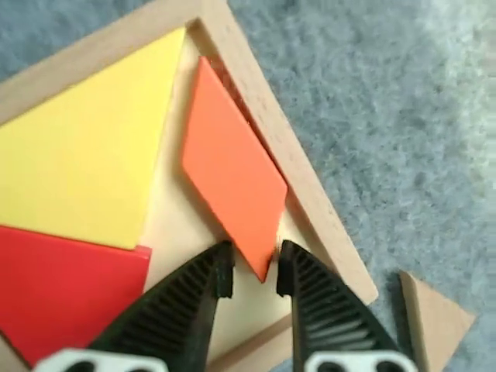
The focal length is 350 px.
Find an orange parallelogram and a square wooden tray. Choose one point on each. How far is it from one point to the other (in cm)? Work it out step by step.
Orange parallelogram: pixel (229, 166), depth ≈ 11.1 cm
Square wooden tray: pixel (267, 125), depth ≈ 11.3 cm
Offset in the image plane ≈ 1.8 cm
Depth offset = 11.3 − 11.1 = 0.2 cm
Straight-line distance = √(offset in the image plane² + depth offset²) = √(1.8² + 0.2²) = 1.8 cm
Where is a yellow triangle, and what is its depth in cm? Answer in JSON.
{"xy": [86, 163], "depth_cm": 10.2}
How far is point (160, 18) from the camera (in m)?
0.102
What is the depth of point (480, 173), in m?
0.139
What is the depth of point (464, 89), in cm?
13.3
